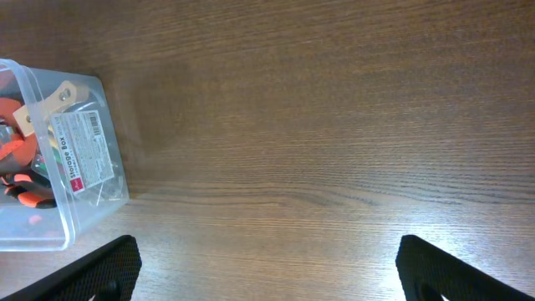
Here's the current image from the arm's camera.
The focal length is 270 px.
Can you tell me how I should move the hand, sideways, vertically and forward or back, to get to the wooden handle in cm?
20.2 left / 0.9 up / 20.4 forward
How far ahead along the tool axis is the container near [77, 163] from the TCP in cm? Leave out the unit.
16.8
remaining end effector advance to the white label in cm? Leave out the unit.
18.7
Does the container lie left or right of the jaws?
left
Compared with the jaws, is the white label on the left or the right?
left
